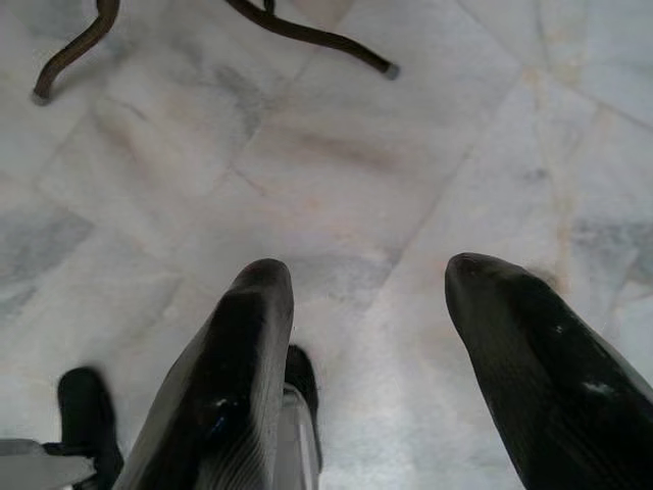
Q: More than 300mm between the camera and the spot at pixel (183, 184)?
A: yes
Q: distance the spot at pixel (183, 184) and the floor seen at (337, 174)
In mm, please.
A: about 260mm
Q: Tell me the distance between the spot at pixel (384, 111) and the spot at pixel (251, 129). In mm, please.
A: about 232mm
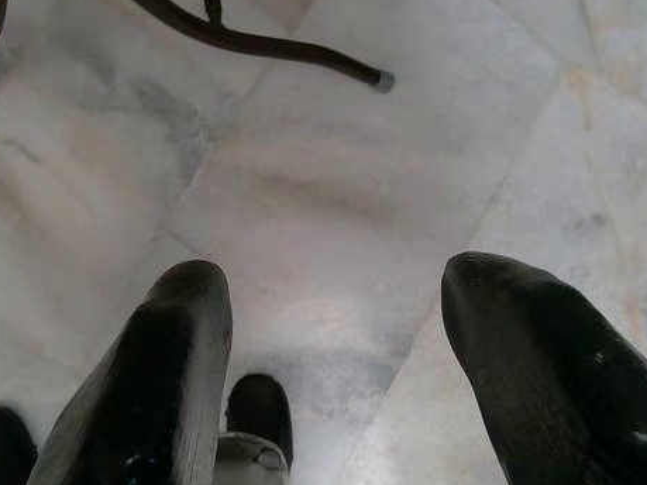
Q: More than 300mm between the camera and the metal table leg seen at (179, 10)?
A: yes
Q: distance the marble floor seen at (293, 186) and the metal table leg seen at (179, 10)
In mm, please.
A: about 246mm
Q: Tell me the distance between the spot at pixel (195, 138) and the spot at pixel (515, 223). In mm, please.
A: about 405mm
